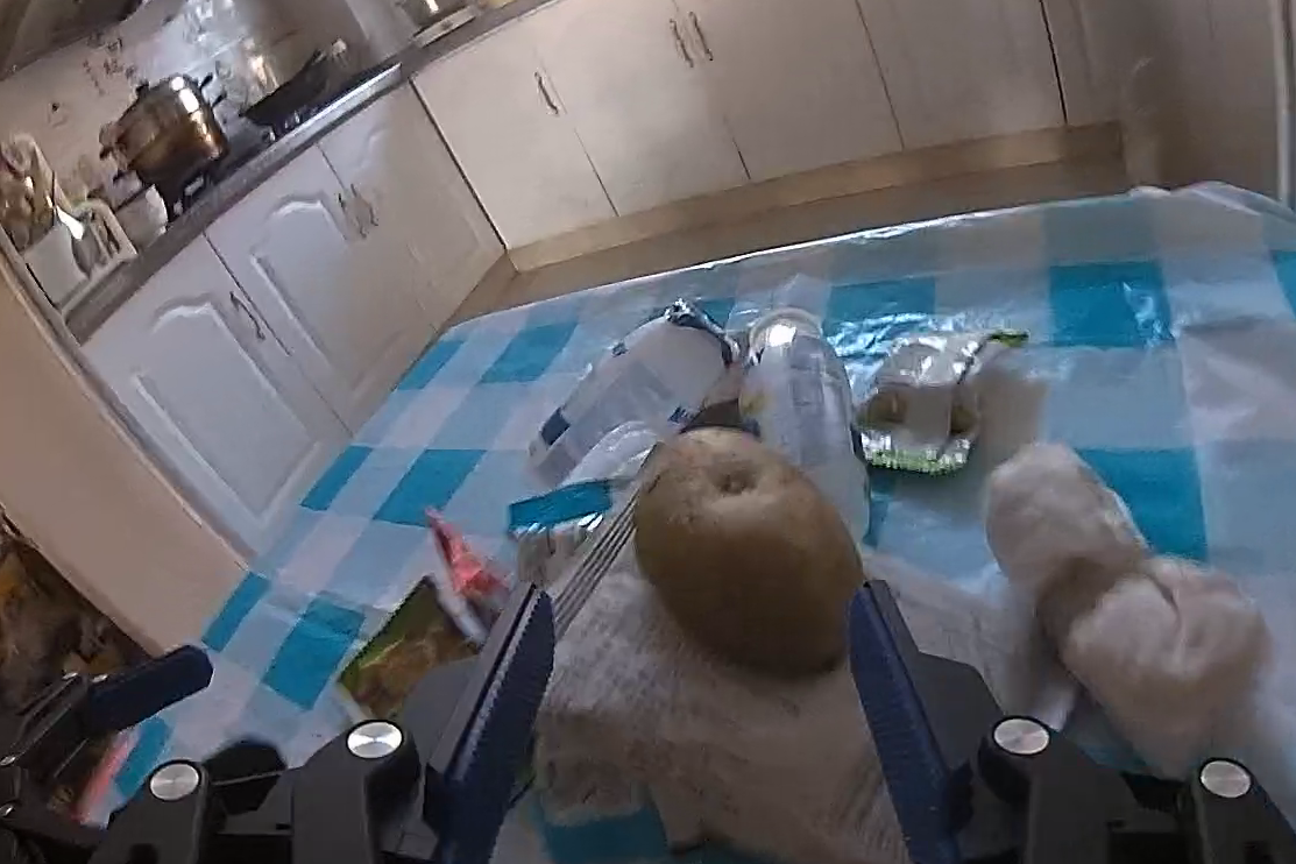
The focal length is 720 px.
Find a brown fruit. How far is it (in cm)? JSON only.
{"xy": [746, 569], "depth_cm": 17.0}
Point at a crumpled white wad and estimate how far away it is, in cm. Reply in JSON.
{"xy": [1137, 593], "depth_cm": 14.9}
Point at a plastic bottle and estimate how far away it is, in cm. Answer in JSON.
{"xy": [799, 395], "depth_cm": 24.3}
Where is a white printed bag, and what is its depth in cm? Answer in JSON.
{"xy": [706, 733], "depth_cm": 15.7}
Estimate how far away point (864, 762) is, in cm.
14.5
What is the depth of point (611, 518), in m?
0.213
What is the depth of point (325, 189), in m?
1.549
